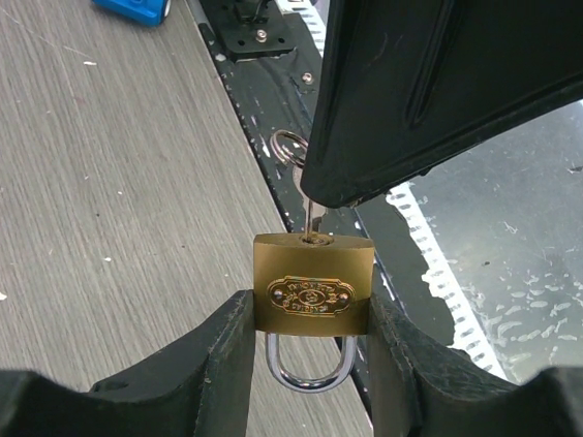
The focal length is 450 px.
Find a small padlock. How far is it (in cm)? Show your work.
Position in the image: (314, 268)
Edges: (254, 284), (371, 284)
Size in the image = 371 - 254 = 117 px
True size ≈ 3.5 cm
Depth = focal length * true size / size in the image = 450 * 3.5 / 117 = 13.5 cm
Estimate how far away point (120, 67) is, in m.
0.345
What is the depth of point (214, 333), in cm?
10.6
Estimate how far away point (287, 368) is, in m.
0.309
